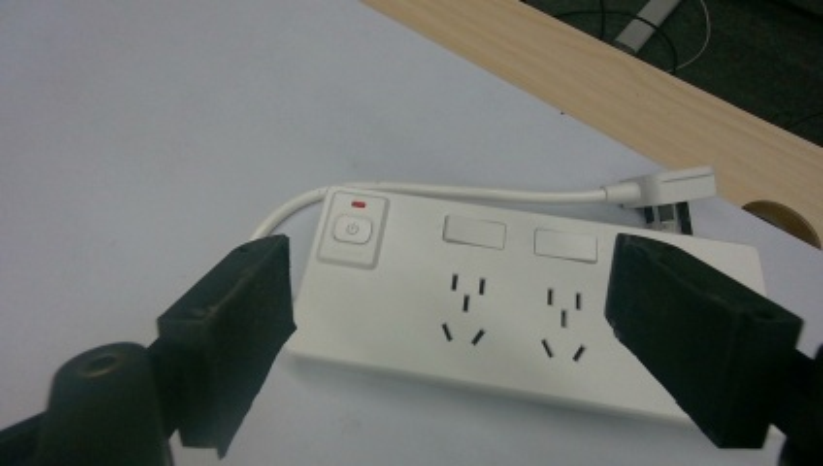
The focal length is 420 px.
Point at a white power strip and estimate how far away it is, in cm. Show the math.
Pixel: (453, 296)
Edge pixels: (513, 393), (540, 216)
Size in pixels = sqrt((540 - 513)**2 + (393 - 216)**2) = 179 px
Physical size ~ 8.4 cm
Distance from the camera = focal length * physical size / size in pixels = 420 * 8.4 / 179 = 19.7 cm
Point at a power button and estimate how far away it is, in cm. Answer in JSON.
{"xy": [352, 228], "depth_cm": 20.4}
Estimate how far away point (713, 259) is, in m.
0.20
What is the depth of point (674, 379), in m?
0.08
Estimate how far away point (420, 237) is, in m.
0.20
